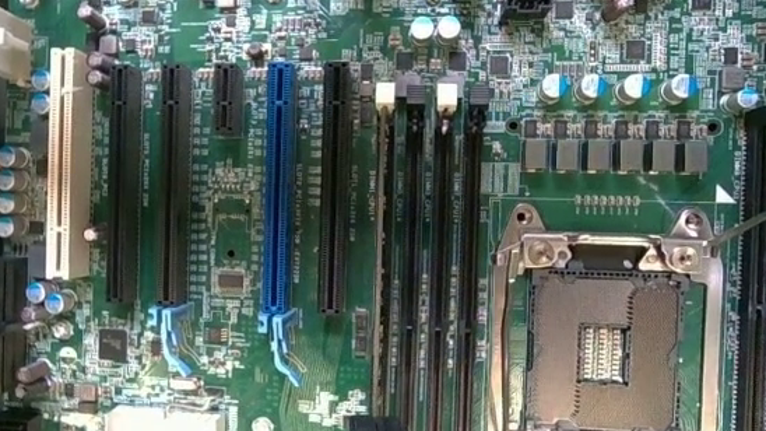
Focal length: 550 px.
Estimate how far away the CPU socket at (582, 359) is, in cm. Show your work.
True size ~ 7.8 cm
Edge pixels: (488, 357), (720, 363)
Size in the image = sqrt((720 - 488)**2 + (363 - 357)**2) = 232 px
Distance = focal length * true size / size in the image = 550 * 7.8 / 232 = 18.5 cm
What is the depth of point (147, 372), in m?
0.215
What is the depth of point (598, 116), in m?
0.192
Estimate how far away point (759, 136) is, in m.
0.181
